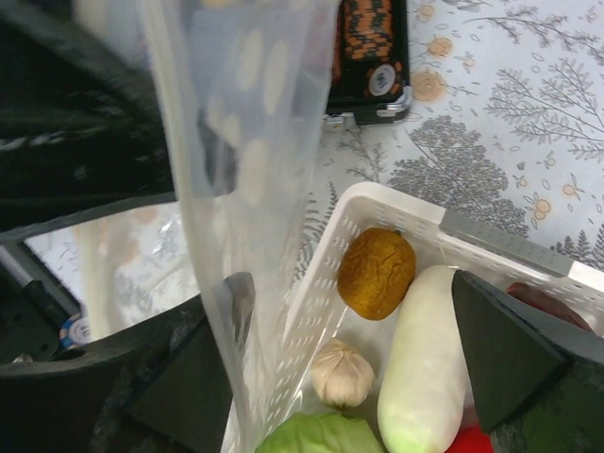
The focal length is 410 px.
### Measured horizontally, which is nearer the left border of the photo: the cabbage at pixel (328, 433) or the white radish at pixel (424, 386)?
the cabbage

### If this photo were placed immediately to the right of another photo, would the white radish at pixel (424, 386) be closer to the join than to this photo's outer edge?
no

